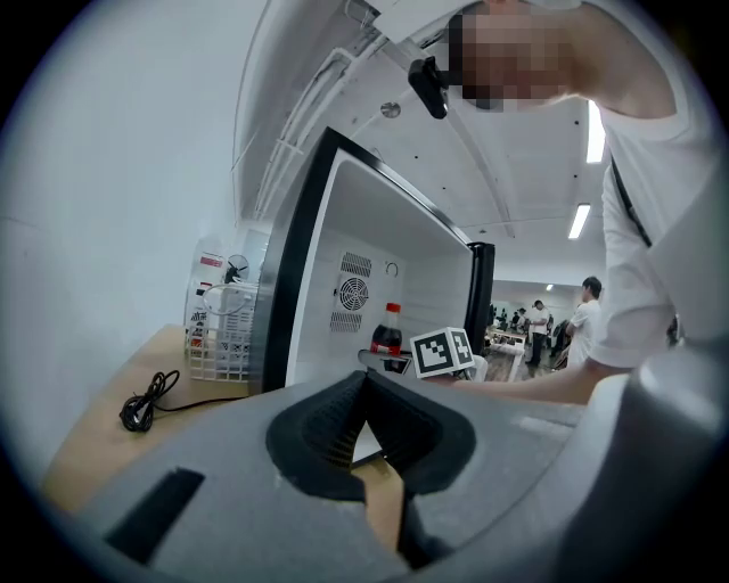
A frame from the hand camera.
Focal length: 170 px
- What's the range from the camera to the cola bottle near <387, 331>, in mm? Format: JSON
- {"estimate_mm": 331}
